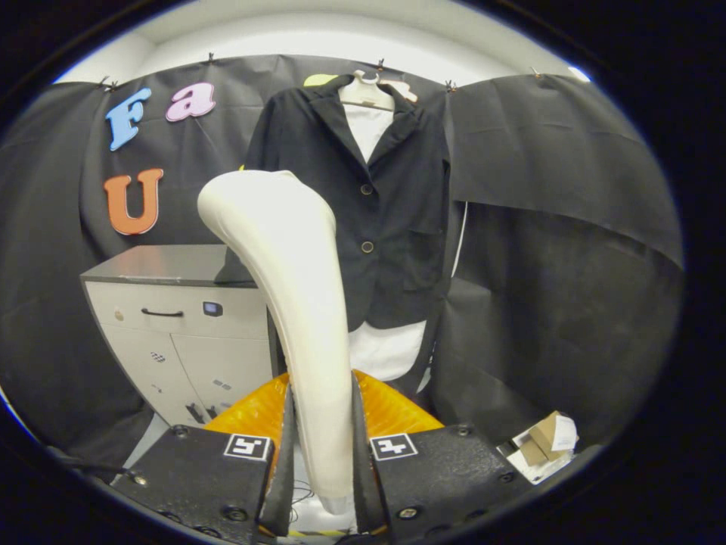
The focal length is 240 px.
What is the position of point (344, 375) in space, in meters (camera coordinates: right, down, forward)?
(-0.008, 0.060, 0.113)

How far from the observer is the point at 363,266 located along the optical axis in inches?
19.07

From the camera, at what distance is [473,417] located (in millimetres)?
914

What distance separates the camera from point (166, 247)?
0.56 meters

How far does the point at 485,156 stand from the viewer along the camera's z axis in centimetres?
77.7

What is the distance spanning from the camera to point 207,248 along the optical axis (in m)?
0.59

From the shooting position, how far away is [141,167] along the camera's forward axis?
1.670 ft

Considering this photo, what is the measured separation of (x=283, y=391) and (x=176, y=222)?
2.804 ft

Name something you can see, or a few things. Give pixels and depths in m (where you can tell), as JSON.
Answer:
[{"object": "light grey cabinet", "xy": [184, 341], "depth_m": 0.420}, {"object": "black handle", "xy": [162, 312], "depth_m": 0.379}, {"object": "pale strip", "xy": [320, 30]}]

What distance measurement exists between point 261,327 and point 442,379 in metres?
1.13

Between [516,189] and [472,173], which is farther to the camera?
[472,173]

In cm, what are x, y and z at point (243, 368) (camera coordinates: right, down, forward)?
(-28.1, 26.8, 49.3)

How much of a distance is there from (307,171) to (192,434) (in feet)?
1.48

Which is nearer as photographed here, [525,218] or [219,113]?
[219,113]

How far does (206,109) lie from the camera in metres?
0.52

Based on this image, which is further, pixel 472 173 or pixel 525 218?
pixel 472 173

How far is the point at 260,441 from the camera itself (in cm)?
5.7

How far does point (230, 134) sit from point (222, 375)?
85.9 centimetres
